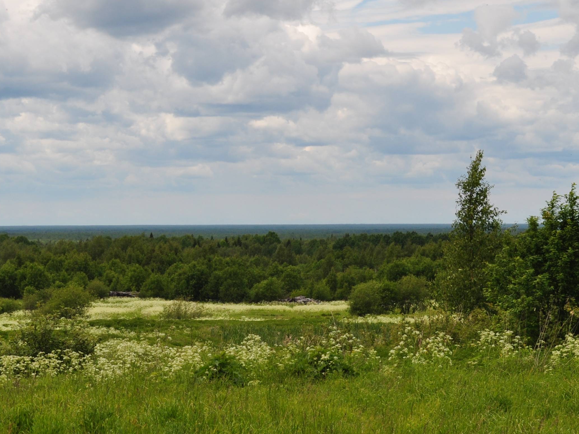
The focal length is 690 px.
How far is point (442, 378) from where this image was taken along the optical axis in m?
11.5

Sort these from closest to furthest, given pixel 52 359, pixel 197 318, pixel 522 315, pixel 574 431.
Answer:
pixel 574 431
pixel 52 359
pixel 522 315
pixel 197 318

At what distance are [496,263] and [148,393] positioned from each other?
74.1 ft

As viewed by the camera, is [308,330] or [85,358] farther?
[308,330]

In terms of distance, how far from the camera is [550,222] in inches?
916

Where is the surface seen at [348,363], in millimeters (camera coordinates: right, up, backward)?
(1016, -2671, -12943)

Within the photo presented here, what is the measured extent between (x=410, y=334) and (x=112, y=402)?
32.8ft

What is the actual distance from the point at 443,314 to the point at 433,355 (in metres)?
8.43

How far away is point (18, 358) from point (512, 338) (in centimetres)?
1196

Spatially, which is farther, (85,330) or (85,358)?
(85,330)

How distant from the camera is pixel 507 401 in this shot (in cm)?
1017

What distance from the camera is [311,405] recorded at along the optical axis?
8.75 m

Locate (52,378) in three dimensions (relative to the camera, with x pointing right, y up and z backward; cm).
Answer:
(-387, -264, -1090)

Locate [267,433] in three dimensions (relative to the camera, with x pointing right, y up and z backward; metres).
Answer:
(-0.26, -2.25, -7.30)

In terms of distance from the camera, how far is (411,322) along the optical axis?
20062 millimetres

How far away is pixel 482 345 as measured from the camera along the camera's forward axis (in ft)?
50.3

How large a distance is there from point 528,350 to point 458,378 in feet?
11.2

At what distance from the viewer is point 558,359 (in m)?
13.5

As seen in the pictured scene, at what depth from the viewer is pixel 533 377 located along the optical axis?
11828mm

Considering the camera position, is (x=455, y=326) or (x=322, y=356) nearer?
(x=322, y=356)

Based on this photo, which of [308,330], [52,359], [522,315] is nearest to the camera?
[52,359]

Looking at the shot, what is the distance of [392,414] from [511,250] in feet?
63.8

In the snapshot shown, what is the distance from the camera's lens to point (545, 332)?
19.5 meters
